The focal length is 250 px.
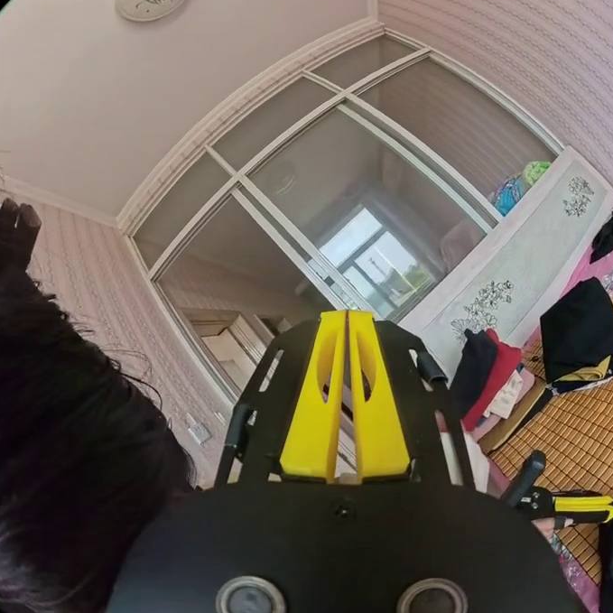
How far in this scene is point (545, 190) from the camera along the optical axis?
0.960 meters

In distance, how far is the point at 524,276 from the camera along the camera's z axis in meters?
0.992

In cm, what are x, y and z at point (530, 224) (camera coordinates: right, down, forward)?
(120.4, -46.6, 98.8)

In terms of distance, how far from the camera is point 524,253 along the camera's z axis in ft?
3.267

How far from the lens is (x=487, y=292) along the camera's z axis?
104.7cm

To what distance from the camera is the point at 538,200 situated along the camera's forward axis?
976 mm

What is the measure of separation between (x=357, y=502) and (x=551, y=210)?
1756mm

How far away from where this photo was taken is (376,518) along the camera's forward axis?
0.130ft

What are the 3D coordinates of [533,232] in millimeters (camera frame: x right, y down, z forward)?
(1214, -419, 983)

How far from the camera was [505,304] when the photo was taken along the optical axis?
1.015 metres

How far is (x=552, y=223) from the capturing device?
945mm

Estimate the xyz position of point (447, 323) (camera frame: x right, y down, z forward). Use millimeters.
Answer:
(680, 82, 1099)

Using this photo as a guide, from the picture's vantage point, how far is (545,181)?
960 millimetres
